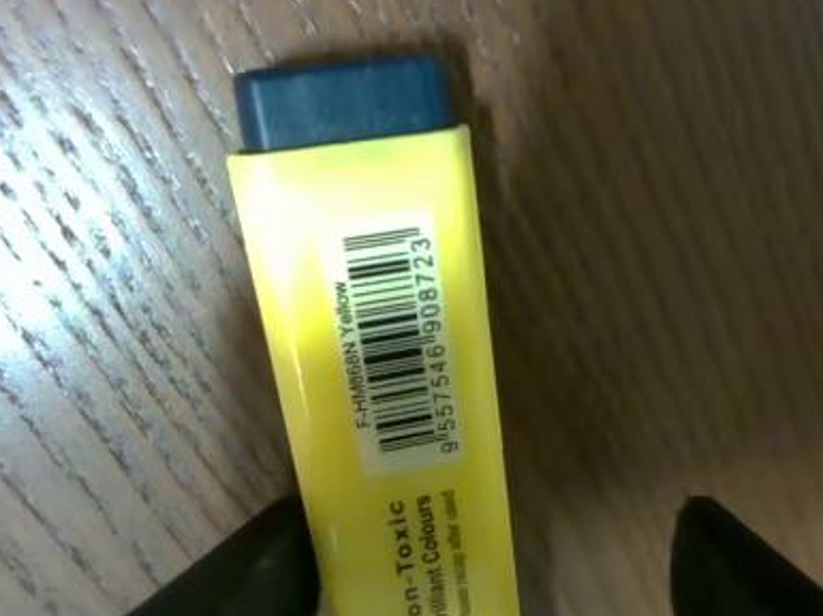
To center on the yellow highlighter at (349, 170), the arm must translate left.
